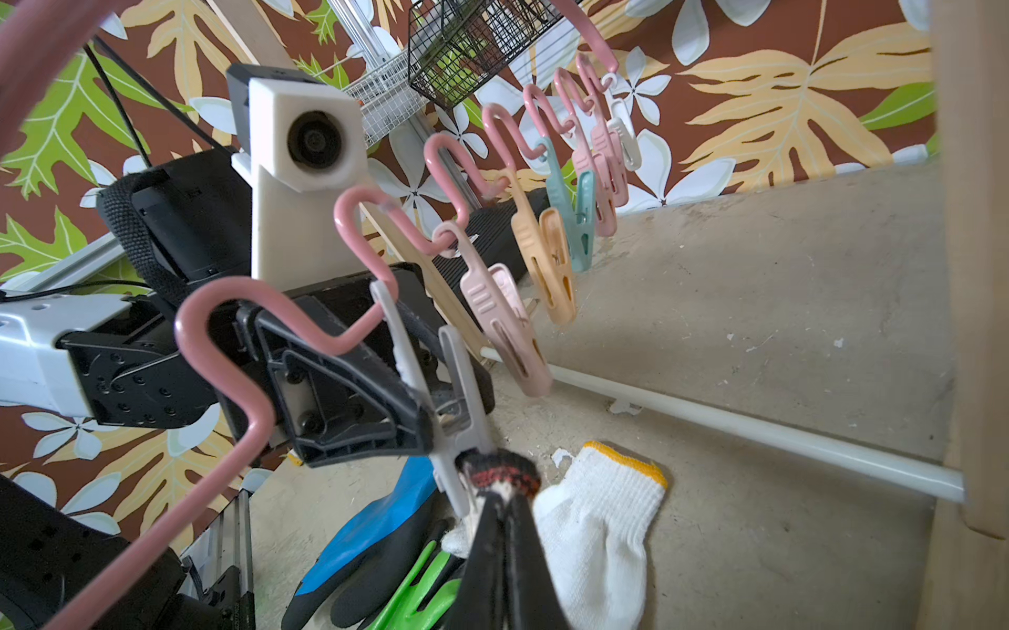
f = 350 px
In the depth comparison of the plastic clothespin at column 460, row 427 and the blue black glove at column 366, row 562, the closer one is the plastic clothespin.
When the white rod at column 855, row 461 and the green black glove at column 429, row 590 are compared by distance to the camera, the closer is the white rod.
